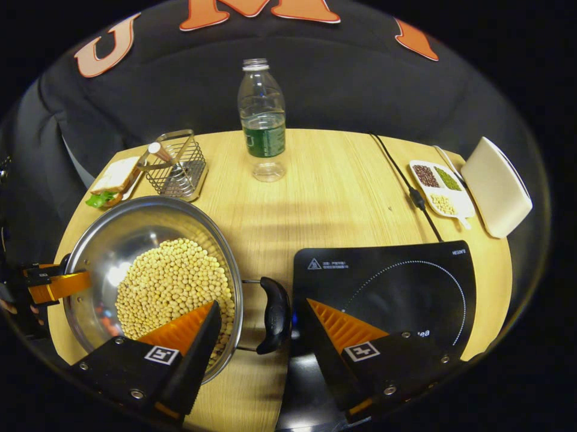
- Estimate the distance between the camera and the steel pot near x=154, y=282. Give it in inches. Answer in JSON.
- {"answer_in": 6.8}
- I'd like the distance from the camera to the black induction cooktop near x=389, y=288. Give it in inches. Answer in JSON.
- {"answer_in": 6.8}
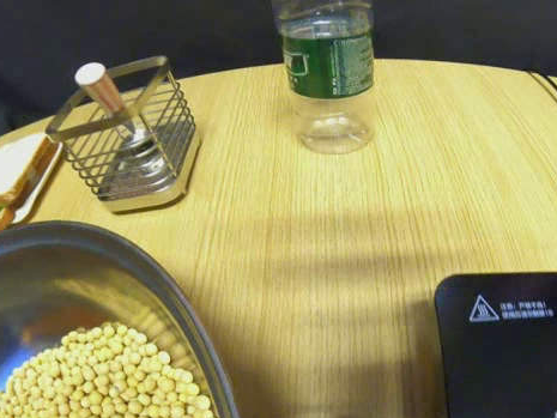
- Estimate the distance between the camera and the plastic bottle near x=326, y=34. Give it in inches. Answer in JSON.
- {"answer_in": 8.6}
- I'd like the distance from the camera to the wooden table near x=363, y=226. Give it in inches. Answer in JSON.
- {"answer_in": 9.7}
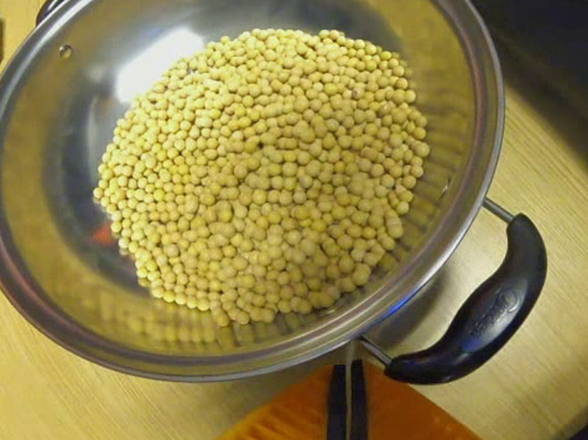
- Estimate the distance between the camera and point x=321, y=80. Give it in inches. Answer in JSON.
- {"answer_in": 7.7}
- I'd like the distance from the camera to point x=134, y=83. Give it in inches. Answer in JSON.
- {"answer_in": 8.4}
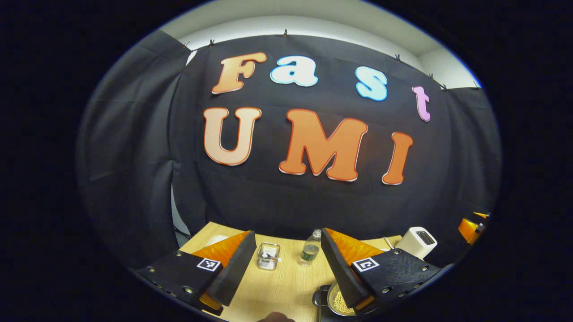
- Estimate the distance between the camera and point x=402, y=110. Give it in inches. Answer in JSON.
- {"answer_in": 16.5}
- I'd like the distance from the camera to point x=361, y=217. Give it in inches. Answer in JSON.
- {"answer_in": 23.2}
